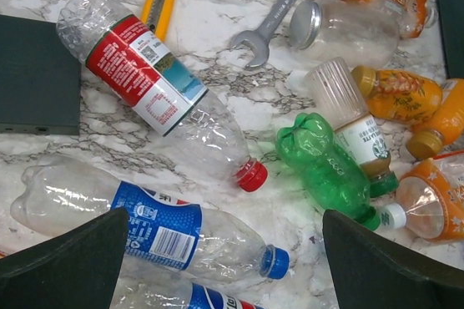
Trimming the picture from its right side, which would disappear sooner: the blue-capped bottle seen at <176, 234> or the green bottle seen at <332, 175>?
the green bottle

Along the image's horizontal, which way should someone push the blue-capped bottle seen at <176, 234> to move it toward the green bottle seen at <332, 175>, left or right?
right

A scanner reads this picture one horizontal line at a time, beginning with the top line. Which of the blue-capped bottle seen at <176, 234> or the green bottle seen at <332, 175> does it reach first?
the green bottle

